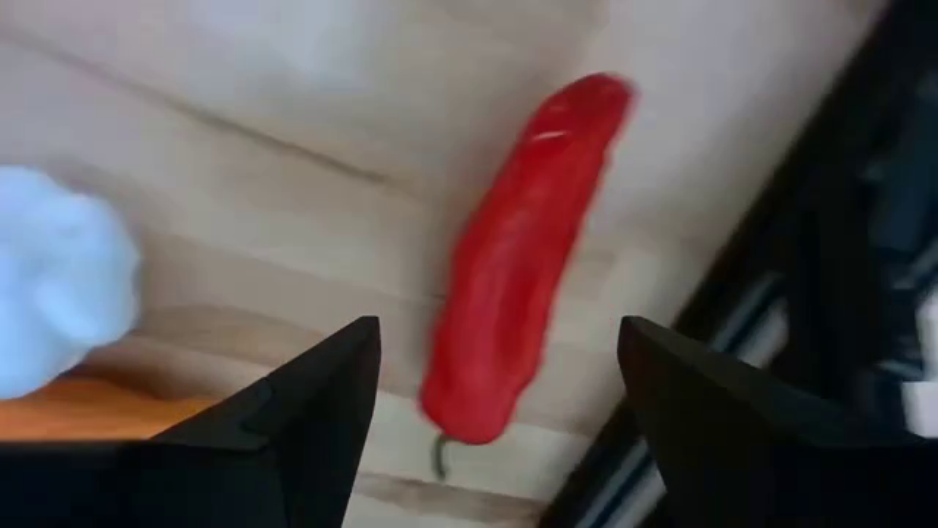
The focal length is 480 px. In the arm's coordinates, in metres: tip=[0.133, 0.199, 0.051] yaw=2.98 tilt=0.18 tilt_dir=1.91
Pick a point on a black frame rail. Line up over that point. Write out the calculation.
Black frame rail: pixel (821, 294)
Going straight down, the gripper lands at: (491, 265)
Error right in the image ~ 0.101 m
Error up in the image ~ -0.009 m
Image right, in the arm's axes = (cos(yaw), sin(yaw)) = (cos(2.98), sin(2.98)) = (-0.987, 0.161)
Image up, in the arm's axes = (-sin(yaw), cos(yaw)) = (-0.161, -0.987)
Move = error right * image right + error up * image up = 0.101 * (-0.987, 0.161) + (-0.009) * (-0.161, -0.987) = (-0.098, 0.025) m
New position = tip + move = (0.133, 0.199) + (-0.098, 0.025) = (0.035, 0.224) m
Distance to move = sqrt((-0.098)**2 + 0.025**2) = 0.101 m
Lined up already (within 0.02 m)? 0.101 >= 0.02, so no
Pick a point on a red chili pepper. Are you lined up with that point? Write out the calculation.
Red chili pepper: pixel (522, 264)
Going straight down, the gripper lands at: (491, 265)
Error right in the image ~ 0.009 m
Error up in the image ~ 0.000 m
Image right, in the arm's axes = (cos(yaw), sin(yaw)) = (cos(2.98), sin(2.98)) = (-0.987, 0.161)
Image up, in the arm's axes = (-sin(yaw), cos(yaw)) = (-0.161, -0.987)
Move = error right * image right + error up * image up = 0.009 * (-0.987, 0.161) + 0.000 * (-0.161, -0.987) = (-0.009, 0.001) m
New position = tip + move = (0.133, 0.199) + (-0.009, 0.001) = (0.124, 0.200) m
Distance to move = sqrt((-0.009)**2 + 0.001**2) = 0.009 m
Lined up (within 0.02 m)? 0.009 < 0.02, so yes
